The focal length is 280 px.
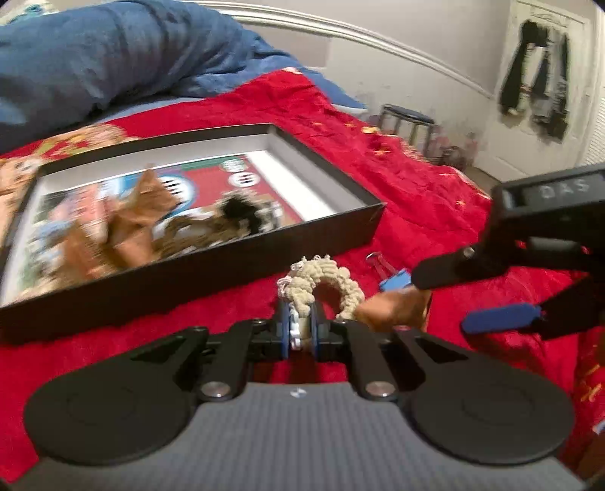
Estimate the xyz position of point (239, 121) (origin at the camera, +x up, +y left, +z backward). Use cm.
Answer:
(20.6, 10.4, -45.3)

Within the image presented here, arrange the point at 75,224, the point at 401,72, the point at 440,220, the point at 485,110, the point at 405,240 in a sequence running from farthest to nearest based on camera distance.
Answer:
1. the point at 485,110
2. the point at 401,72
3. the point at 440,220
4. the point at 405,240
5. the point at 75,224

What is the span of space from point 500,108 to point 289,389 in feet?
10.328

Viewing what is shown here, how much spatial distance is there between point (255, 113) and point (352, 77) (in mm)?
1066

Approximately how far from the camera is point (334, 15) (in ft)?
3.443

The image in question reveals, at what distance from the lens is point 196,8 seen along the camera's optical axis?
49.8 centimetres

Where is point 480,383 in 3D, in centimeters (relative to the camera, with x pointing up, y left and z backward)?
(-3.6, -4.6, -5.3)

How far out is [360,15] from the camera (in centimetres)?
109.7

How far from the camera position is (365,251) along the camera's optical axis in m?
0.244

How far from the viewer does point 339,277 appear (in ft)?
0.529

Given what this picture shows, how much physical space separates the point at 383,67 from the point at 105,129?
150.6 centimetres

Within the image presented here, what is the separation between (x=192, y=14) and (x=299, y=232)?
2.235 feet

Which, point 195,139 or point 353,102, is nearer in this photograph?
point 195,139

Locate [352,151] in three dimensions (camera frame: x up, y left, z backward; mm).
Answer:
(145, -87, -438)

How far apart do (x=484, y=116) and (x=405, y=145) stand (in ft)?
8.381

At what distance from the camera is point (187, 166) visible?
0.303 m

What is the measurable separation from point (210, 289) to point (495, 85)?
10.242 feet

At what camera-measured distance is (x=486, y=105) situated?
207.6 centimetres

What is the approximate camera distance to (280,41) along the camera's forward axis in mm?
1036

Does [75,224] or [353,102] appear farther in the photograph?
[353,102]

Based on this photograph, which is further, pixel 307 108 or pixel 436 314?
pixel 307 108

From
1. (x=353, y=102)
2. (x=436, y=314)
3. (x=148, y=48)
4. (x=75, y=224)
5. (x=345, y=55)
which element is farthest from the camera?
(x=345, y=55)

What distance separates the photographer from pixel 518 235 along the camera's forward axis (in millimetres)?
90
